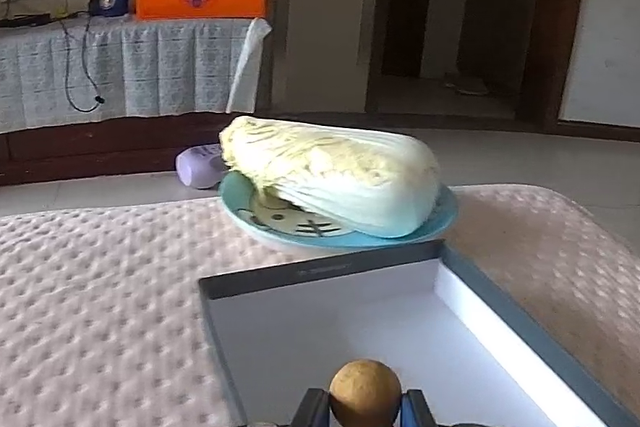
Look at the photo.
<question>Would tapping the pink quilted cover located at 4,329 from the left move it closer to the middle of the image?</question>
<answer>yes</answer>
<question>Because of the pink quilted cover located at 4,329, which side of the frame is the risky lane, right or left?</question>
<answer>left</answer>
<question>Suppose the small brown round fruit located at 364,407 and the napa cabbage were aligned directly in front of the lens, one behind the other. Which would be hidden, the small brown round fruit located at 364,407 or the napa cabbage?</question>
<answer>the napa cabbage</answer>
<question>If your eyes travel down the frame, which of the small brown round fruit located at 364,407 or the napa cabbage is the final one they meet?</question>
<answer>the small brown round fruit</answer>
